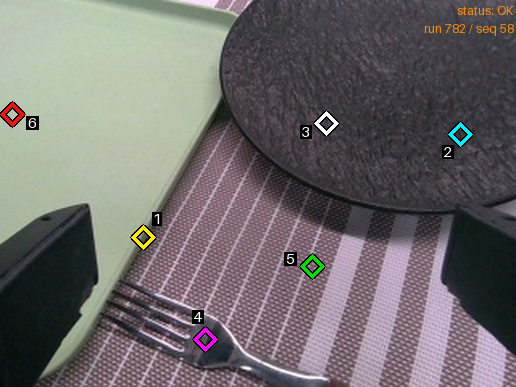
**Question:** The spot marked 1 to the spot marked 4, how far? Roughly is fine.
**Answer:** 6 cm

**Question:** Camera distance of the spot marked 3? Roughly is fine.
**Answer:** 21 cm

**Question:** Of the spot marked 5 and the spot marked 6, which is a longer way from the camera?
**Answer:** the spot marked 6

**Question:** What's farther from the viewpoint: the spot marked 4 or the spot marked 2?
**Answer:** the spot marked 2

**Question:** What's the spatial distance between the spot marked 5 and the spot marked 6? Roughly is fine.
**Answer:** 22 cm

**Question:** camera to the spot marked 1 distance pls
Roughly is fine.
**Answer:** 18 cm

